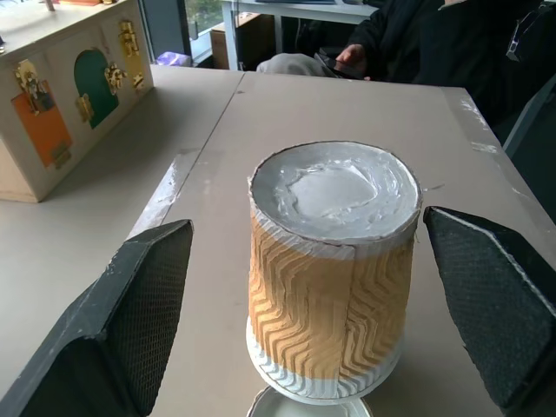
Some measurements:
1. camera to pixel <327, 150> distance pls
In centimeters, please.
12.3 cm
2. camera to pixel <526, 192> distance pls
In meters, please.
0.381 m
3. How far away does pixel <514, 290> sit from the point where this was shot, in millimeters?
64 mm
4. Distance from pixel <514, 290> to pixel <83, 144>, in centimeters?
43.6 cm
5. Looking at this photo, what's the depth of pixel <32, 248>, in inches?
11.8 in
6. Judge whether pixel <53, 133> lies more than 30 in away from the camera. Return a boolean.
false
